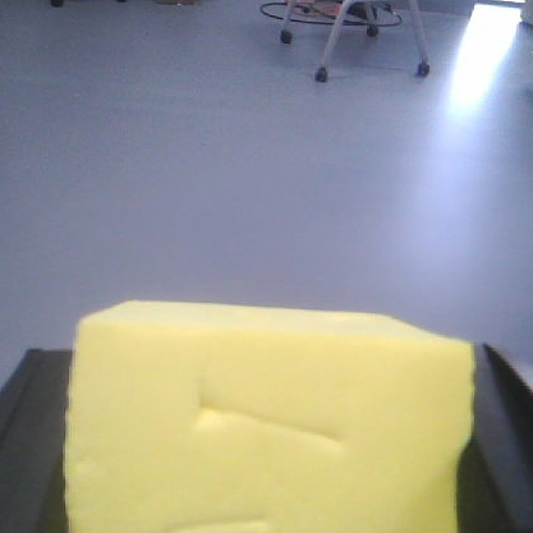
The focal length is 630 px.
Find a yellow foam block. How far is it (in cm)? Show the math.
Position in the image: (228, 424)
Endpoints: (68, 423), (471, 423)
Apparent span = 471 - 68 = 403 px
True span ≈ 5.6 cm
Distance = focal length · true span / apparent span = 630 · 5.6 / 403 = 8.8 cm
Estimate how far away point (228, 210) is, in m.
1.91
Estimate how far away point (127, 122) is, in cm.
229.1
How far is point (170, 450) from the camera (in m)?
0.08
